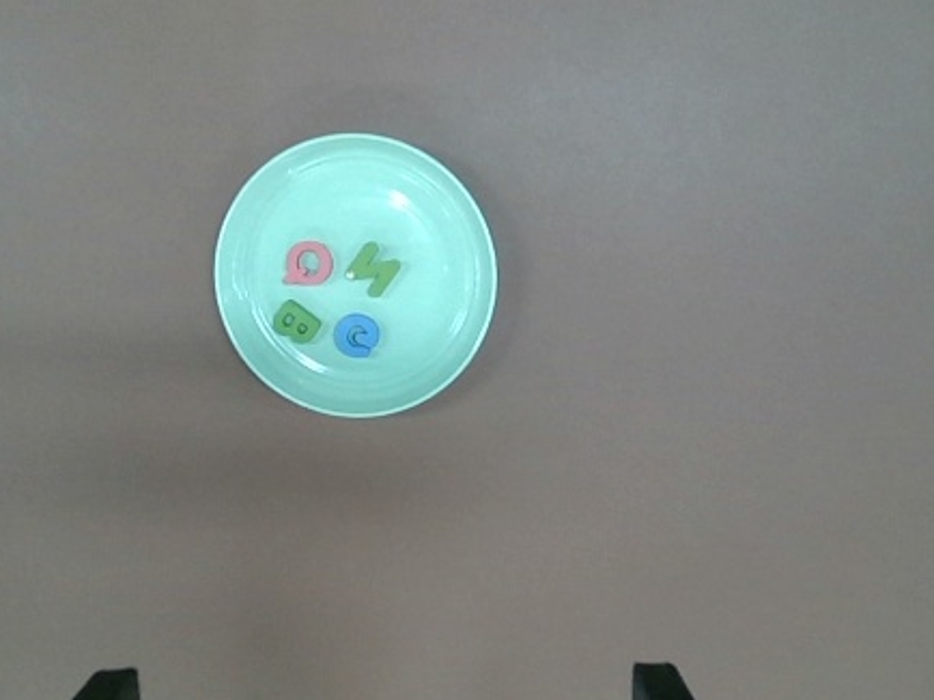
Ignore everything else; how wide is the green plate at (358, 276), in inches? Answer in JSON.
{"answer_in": 7.7}
